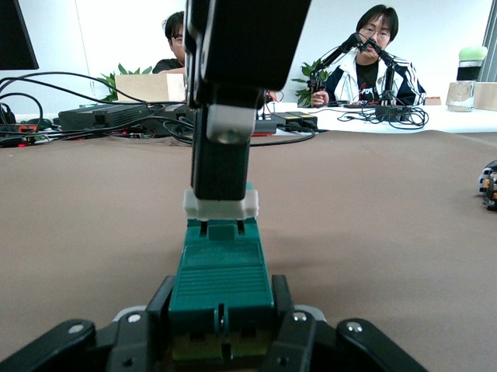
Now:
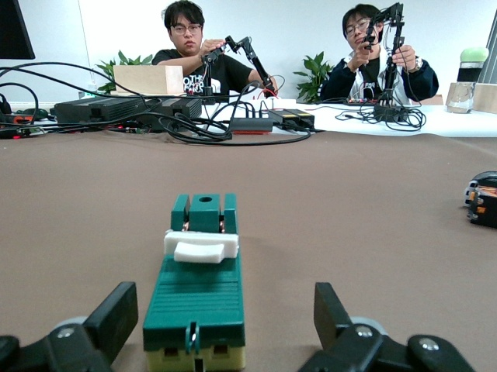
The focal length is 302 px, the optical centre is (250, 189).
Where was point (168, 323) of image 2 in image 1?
[195, 305]
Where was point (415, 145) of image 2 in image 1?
[420, 141]
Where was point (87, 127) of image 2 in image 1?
[91, 133]
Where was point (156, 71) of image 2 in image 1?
[157, 79]
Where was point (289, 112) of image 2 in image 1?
[291, 114]
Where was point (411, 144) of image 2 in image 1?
[417, 140]
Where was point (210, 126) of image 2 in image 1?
hidden
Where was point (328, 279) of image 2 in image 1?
[348, 265]
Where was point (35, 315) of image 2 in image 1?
[52, 308]
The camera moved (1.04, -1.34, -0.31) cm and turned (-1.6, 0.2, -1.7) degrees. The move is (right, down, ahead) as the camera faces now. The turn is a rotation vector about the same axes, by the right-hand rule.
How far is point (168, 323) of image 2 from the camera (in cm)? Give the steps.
Same point in image 1: (195, 305)
Lens distortion: small
With the camera's turn undone = (195, 305) rotated by (1.6, -0.2, 1.7) degrees = (191, 294)
Shift in y = 294 − 323 = -29 px
Pixels from centre = 294 − 189 = 105 px
Depth = (focal length × move down − pixels from centre × move ahead) ÷ shift = (302 × (-1.34) − 105 × (-0.31)) ÷ (-29) = (-404.68 − (-32.55)) ÷ (-29) = -372.13 ÷ (-29) = 12.8 cm
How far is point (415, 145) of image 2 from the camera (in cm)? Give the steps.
Same point in image 1: (420, 141)
Lens distortion: small
With the camera's turn undone = (420, 141) rotated by (1.6, -0.2, 1.7) degrees = (421, 137)
Shift in y = 137 − 145 = -8 px, too small to triangulate
Depth ≈ 55.2 cm
